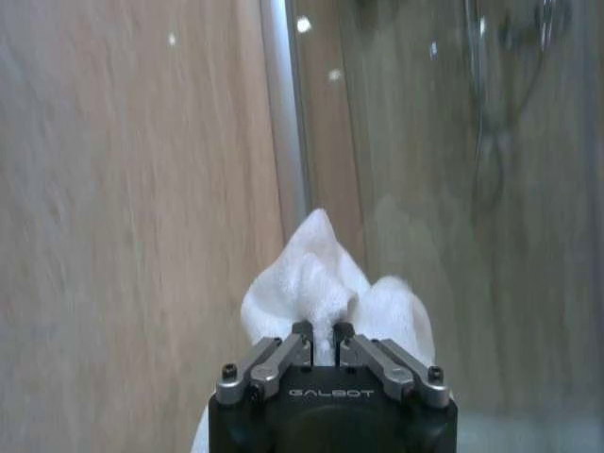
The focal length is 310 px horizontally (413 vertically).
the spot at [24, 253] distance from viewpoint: 18 cm
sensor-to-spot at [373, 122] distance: 50 cm
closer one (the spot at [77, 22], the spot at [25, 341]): The spot at [25, 341]
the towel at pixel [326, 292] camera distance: 21 cm
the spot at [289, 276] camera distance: 22 cm
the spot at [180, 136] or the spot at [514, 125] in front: The spot at [180, 136]
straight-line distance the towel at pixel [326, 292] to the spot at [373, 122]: 34 cm
